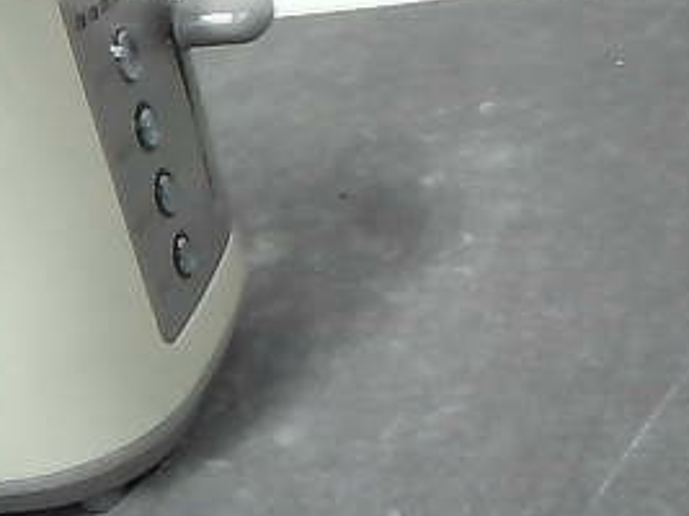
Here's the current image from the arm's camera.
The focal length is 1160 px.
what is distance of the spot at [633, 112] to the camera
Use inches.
21.9 in from the camera.
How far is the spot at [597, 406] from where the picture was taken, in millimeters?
359 mm from the camera.
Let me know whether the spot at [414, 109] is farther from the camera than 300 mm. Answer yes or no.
yes
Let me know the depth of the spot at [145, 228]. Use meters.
About 0.341 m from the camera.
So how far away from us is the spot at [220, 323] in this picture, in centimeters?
About 38.9 cm.
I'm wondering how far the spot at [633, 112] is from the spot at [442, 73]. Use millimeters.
129 mm
